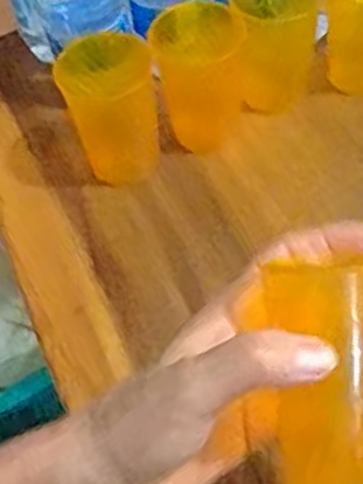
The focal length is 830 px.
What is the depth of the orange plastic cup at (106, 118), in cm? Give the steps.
Endpoints: (86, 35), (145, 178)
True size ≈ 10.3 cm
Size in the image = √((145 - 86)² + (178 - 35)²) = 155 px
Distance from the camera = focal length · true size / size in the image = 830 · 10.3 / 155 = 55.2 cm
